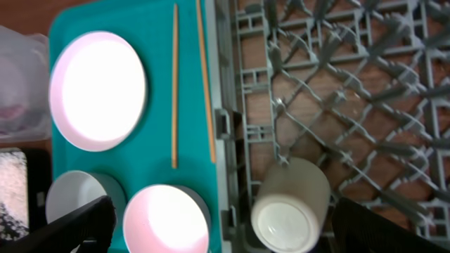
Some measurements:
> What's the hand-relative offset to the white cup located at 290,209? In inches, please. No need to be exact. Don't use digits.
Right: two inches, down: three inches, forward: three inches.
